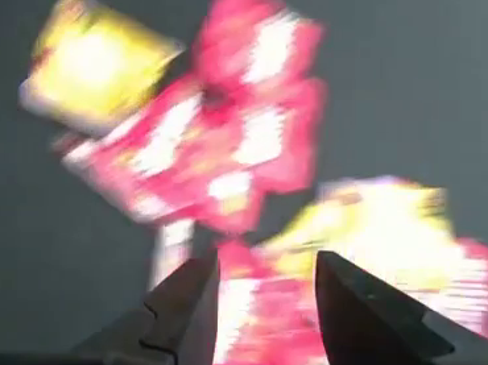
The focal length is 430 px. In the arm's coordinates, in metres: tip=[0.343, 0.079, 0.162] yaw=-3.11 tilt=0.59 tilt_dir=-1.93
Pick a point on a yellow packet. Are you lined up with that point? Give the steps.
Yellow packet: at (100, 57)
Going straight down, the gripper lands at: (183, 265)
Gap right in the picture ≈ -0.057 m
Gap up in the picture ≈ 0.127 m
Picture right, in the arm's axes = (cos(yaw), sin(yaw)) = (cos(-3.11), sin(-3.11)) = (-1.000, -0.032)
Picture up, in the arm's axes = (-sin(yaw), cos(yaw)) = (0.032, -1.000)
Move = gap right × picture right + gap up × picture up = -0.057 × (-1.000, -0.032) + 0.127 × (0.032, -1.000) = (0.061, -0.125) m
Goal = tip + move = (0.343, 0.079) + (0.061, -0.125) = (0.404, -0.046) m
Distance to move = √(0.061² + (-0.125)²) = 0.139 m
Lined up (within 0.02 m)? 0.139 ≥ 0.02, so no
